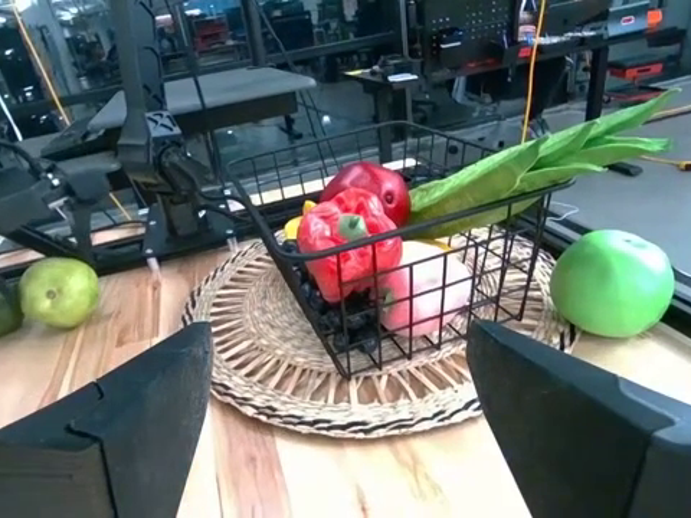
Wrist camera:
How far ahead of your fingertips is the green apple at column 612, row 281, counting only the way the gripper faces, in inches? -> 8.4 in
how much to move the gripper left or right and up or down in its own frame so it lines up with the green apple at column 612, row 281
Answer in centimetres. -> right by 21.4 cm, down by 7.8 cm
